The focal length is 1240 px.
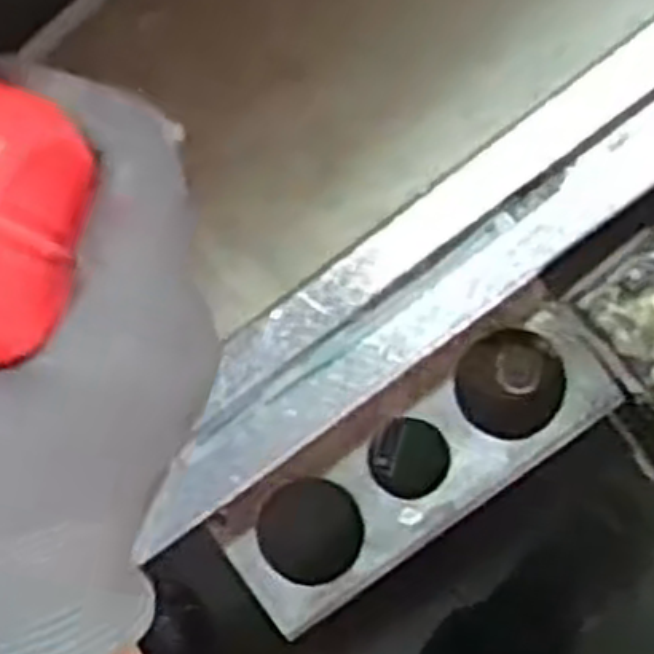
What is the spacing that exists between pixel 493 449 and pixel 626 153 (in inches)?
4.45

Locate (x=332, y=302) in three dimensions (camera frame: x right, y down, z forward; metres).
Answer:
(0.002, -0.007, 0.387)

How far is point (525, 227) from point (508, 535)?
29.78 inches

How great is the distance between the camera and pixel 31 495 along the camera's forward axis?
0.771ft

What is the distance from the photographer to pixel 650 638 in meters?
1.230

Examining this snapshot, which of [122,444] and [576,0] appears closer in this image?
[122,444]

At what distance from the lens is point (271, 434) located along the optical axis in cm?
39.1

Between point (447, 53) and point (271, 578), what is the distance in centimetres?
19.3

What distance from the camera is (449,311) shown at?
1.266 ft

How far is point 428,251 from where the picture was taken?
15.17 inches

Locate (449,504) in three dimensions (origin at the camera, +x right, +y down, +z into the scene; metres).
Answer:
(0.043, 0.063, 0.434)

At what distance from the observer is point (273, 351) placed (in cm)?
38.9

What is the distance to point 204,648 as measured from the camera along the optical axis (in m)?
1.157

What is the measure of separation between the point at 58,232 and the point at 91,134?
0.019m

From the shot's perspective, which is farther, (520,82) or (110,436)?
(520,82)

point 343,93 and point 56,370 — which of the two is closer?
point 56,370

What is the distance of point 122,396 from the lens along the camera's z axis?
0.239m

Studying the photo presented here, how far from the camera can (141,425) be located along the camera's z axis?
0.241 m

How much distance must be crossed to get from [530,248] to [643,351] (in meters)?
0.049

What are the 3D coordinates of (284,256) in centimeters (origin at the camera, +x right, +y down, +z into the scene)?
(-1.3, -2.2, 38.8)

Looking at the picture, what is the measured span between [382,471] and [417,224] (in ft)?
0.326
